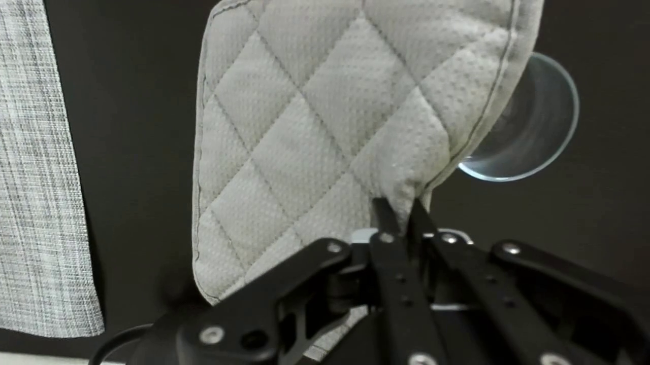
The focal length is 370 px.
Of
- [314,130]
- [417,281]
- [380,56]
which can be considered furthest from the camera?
[314,130]

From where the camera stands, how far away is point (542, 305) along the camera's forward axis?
111 millimetres

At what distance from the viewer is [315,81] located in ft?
0.65

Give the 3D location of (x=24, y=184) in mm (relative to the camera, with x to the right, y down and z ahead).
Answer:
(-292, 2, 360)

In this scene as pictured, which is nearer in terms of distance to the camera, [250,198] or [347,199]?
[347,199]

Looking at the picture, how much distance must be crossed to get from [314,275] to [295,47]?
0.14 m

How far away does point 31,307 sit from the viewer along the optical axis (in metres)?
0.40

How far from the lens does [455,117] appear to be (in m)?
0.16

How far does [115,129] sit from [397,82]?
27.8 centimetres

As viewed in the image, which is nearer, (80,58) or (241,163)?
(241,163)

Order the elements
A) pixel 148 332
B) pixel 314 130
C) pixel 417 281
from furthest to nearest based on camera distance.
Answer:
1. pixel 148 332
2. pixel 314 130
3. pixel 417 281

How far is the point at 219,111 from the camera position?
0.24 m

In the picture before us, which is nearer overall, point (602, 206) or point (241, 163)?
point (241, 163)

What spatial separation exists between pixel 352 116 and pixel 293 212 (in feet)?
0.21

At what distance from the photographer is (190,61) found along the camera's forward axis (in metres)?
0.31

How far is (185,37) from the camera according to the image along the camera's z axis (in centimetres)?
30.5

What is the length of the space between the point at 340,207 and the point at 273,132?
2.39 inches

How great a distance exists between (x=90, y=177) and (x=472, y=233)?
363 millimetres

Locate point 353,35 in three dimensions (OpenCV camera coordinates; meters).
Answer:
(0.013, -0.073, 0.183)

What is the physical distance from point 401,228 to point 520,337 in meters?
0.08

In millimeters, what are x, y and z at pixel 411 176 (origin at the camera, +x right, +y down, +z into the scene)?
(37, -3, 166)

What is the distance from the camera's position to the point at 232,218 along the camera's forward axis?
0.24 m

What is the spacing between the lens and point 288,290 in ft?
0.32
